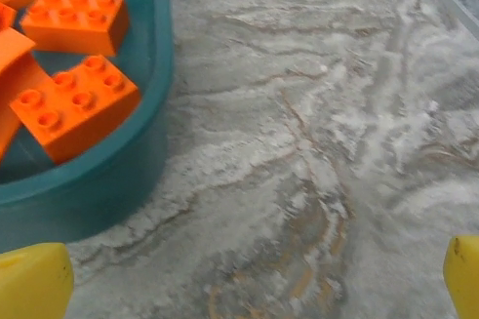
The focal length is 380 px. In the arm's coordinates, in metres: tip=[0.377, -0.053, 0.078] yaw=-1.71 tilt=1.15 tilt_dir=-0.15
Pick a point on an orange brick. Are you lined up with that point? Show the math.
Orange brick: pixel (80, 103)
Going straight down, the gripper lands at: (252, 317)
Error right in the picture ≈ -0.078 m
Error up in the picture ≈ 0.081 m
Picture right, in the arm's axes = (cos(yaw), sin(yaw)) = (cos(-1.71), sin(-1.71)) = (-0.139, -0.990)
Picture up, in the arm's axes = (-sin(yaw), cos(yaw)) = (0.990, -0.139)
Move = error right × picture right + error up × picture up = -0.078 × (-0.139, -0.990) + 0.081 × (0.990, -0.139) = (0.091, 0.066) m
Goal = tip + move = (0.377, -0.053) + (0.091, 0.066) = (0.468, 0.013) m
Length of the move = √(0.091² + 0.066²) = 0.112 m
Lined up (within 0.02 m)? 0.112 ≥ 0.02, so no
